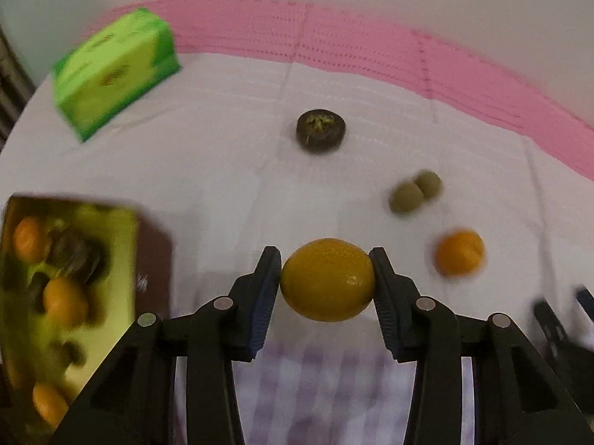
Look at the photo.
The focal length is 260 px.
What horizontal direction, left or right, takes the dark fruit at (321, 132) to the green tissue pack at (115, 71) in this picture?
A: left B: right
A

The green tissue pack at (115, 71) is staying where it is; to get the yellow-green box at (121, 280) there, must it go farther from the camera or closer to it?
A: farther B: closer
A

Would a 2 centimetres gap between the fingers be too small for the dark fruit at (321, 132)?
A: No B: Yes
B

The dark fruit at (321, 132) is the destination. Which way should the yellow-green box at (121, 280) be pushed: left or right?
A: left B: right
B

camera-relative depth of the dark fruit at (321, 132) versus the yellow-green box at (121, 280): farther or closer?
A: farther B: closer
A

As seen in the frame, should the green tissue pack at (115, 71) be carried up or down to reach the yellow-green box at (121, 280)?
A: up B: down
B

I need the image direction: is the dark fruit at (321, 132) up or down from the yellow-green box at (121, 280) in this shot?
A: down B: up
B

